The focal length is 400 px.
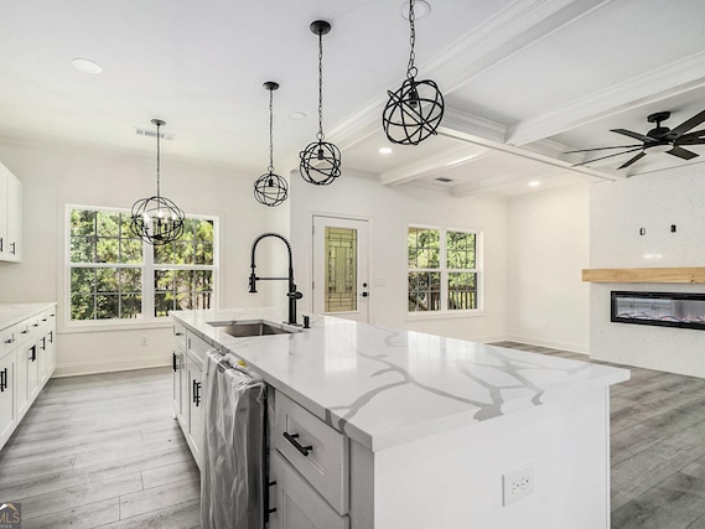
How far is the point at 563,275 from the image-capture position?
667cm

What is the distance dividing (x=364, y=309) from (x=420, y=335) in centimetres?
391

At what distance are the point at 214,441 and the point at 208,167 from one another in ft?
15.2

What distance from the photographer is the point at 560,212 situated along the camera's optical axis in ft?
22.0

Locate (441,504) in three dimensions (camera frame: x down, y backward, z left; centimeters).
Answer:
(57, -96, -21)

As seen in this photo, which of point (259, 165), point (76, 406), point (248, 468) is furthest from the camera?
point (259, 165)

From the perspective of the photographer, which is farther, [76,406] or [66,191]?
[66,191]

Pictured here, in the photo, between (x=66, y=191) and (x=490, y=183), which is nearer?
(x=66, y=191)

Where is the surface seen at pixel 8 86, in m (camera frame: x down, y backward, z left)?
(-1.45, -3.16, 2.80)

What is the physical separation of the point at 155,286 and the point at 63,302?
1.01 m

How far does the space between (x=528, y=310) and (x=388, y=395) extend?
6814 millimetres

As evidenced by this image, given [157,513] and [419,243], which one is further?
[419,243]

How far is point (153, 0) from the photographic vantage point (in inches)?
88.3

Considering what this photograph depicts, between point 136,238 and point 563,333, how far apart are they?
21.6 feet

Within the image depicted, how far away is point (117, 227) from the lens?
16.5 ft

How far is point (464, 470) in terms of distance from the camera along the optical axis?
100 centimetres

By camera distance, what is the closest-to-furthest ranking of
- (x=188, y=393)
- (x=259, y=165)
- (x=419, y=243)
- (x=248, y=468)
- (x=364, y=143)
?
(x=248, y=468) → (x=188, y=393) → (x=364, y=143) → (x=259, y=165) → (x=419, y=243)

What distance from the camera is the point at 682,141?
3.60m

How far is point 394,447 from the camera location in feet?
2.90

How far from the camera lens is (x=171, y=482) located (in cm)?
230

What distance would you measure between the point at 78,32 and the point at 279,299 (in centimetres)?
357

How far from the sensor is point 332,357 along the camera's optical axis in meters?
1.54

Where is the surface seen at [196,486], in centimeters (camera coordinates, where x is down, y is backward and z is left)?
(127, -226, 90)
